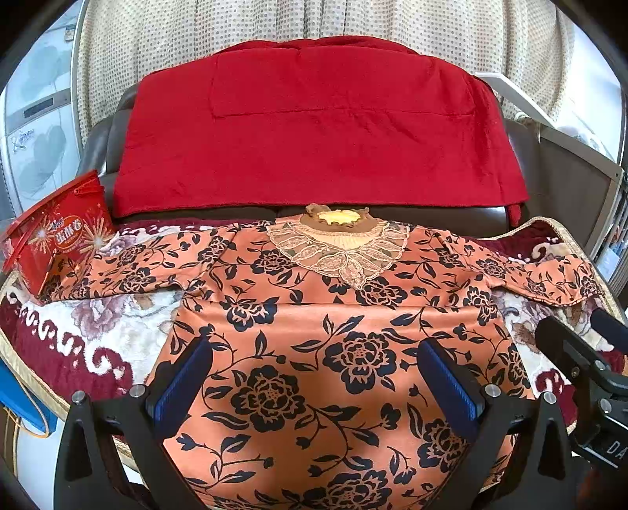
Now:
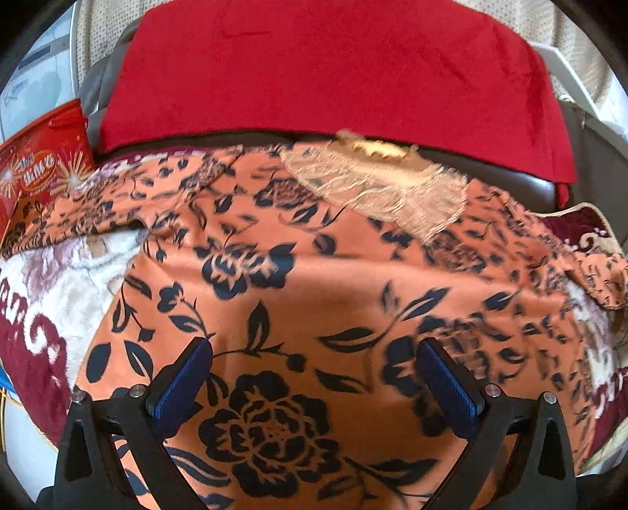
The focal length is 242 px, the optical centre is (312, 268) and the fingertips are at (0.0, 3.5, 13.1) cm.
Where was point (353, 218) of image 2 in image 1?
[314, 277]
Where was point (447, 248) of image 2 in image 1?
[377, 289]
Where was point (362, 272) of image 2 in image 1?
[313, 311]
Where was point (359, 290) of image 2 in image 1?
[311, 321]
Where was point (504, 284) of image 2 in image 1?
[412, 308]
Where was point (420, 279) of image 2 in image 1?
[348, 312]
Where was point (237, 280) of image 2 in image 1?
[247, 320]
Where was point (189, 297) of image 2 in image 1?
[219, 331]
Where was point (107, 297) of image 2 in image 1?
[160, 334]
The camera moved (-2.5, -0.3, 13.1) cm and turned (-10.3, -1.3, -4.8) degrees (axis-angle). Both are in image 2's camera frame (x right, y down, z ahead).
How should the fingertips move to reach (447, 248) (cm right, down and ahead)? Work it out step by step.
In image 1: (377, 289)
Lens distortion: too large to triangulate
Depth ≈ 18.6 cm
Right of the camera ≈ 11.7 cm
Down from the camera ≈ -1.7 cm
Offset = (right, down, depth) − fingertips = (11.7, -1.7, 18.6) − (0.0, 3.5, 13.1) = (11.7, -5.2, 5.5) cm
If I closed now, would that point be between the fingertips? no
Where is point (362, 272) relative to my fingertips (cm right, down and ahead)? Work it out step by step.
In image 1: (313, 311)
Lens distortion: small
Corrected for the turn = (313, 311) rotated by (10.3, 1.3, 4.8) degrees = (317, 267)
Shift in x = 317 − 362 = -45 px
Pixels from centre = 317 − 312 = 5 px
Depth = (focal length × move right − pixels from centre × move ahead) ÷ shift = (242 × (-2.5) − 5 × 13.1) ÷ (-45) = (-605 − 65.5) ÷ (-45) = -670.5 ÷ (-45) = 14.9 cm
Right of the camera = (x − centre x) × depth ÷ focal length = (362 − 312) × 14.9 ÷ 242 = 3.1 cm
Down from the camera = (y − centre y) × depth ÷ focal length = (272 − 268) × 14.9 ÷ 242 = 0.2 cm
Offset = (right, down, depth) − fingertips = (3.1, 0.2, 14.9) − (0.0, 3.5, 13.1) = (3.1, -3.3, 1.8) cm
If I closed now, would that point be between the fingertips? no
